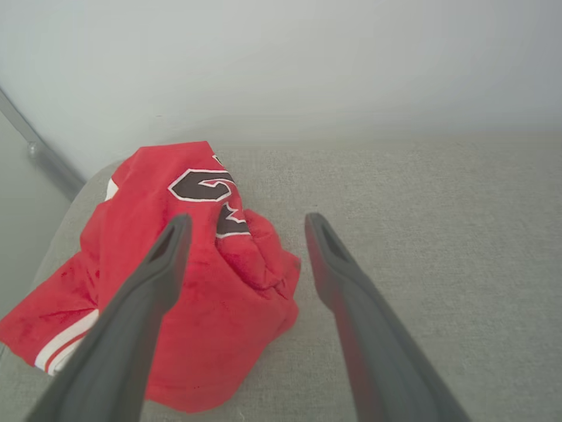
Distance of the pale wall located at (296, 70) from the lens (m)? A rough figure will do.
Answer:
approximately 0.45 m
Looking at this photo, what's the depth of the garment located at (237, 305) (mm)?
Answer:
approximately 174 mm
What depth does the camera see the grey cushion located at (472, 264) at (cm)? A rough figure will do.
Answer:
approximately 24 cm
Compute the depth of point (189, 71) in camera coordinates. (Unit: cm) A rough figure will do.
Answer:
approximately 44 cm
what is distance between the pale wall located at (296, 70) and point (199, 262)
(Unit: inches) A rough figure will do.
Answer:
approximately 15 in
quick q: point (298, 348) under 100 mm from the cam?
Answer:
nope
